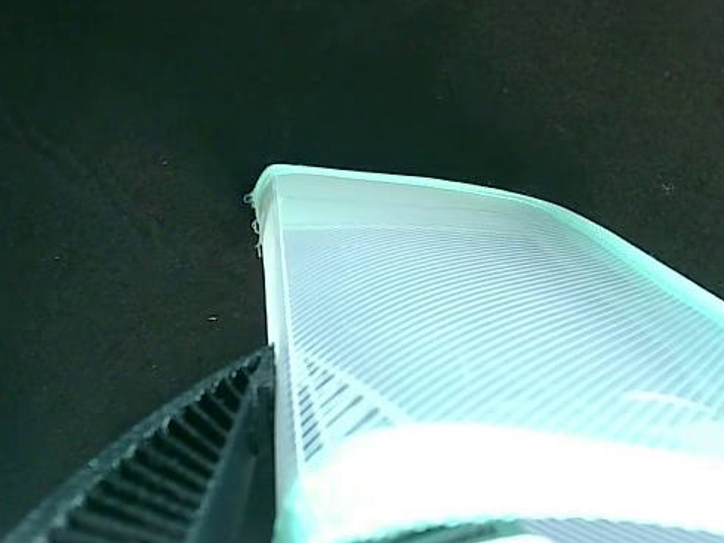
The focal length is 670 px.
foreground pick, the spot at pixel x=261, y=49 vs the spot at pixel x=718, y=212 ... the spot at pixel x=261, y=49
foreground pick, the spot at pixel x=101, y=422 vs the spot at pixel x=510, y=207 ... the spot at pixel x=101, y=422
foreground pick, the spot at pixel x=11, y=490 vs the spot at pixel x=520, y=157 ... the spot at pixel x=11, y=490
est. distance the spot at pixel x=718, y=212 to the spot at pixel x=101, y=422 ... 25.6 centimetres
camera range to the spot at pixel x=256, y=336 ... 24.5 centimetres
distance from the spot at pixel x=520, y=157 to the spot at pixel x=11, y=490 ... 22.2 centimetres
